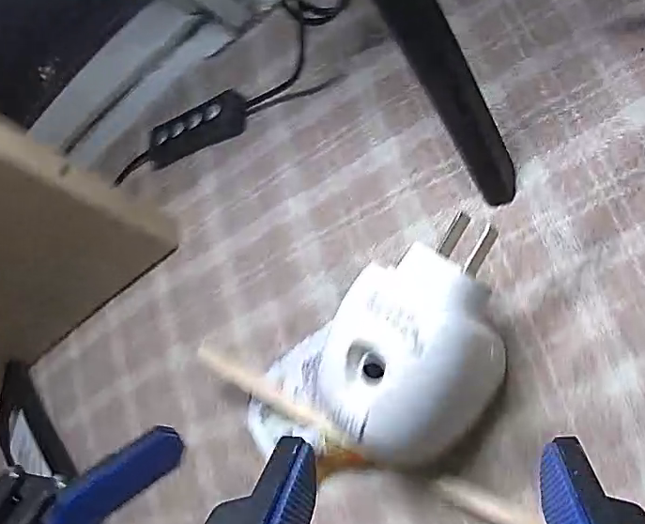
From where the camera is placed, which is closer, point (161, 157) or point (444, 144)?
point (444, 144)

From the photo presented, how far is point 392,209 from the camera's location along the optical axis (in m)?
0.220

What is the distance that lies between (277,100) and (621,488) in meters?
0.219

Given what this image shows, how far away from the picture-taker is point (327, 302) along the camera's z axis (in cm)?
22.9

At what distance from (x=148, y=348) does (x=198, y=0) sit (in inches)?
7.52

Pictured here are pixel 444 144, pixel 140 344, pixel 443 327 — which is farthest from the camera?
pixel 140 344

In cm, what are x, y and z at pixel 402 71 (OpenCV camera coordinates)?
(3.1, -7.9, 22.9)

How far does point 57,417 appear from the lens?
334 millimetres

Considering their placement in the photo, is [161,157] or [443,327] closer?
[443,327]

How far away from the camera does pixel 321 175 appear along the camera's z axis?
9.62 inches

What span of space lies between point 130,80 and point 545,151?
0.265m

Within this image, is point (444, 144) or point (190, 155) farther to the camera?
point (190, 155)

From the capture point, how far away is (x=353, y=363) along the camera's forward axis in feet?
0.574

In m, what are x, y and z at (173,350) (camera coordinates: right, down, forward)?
(-0.075, 0.043, 0.278)

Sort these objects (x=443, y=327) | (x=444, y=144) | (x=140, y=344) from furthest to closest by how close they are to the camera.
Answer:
1. (x=140, y=344)
2. (x=444, y=144)
3. (x=443, y=327)

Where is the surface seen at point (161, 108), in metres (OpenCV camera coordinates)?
(-0.097, -0.090, 0.326)

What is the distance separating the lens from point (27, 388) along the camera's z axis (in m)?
0.351

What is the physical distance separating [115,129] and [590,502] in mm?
349

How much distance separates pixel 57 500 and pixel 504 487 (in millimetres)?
150

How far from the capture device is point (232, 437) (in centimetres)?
24.4

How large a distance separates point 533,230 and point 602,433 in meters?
0.072

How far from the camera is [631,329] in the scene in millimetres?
163

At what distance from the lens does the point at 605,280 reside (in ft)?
0.560
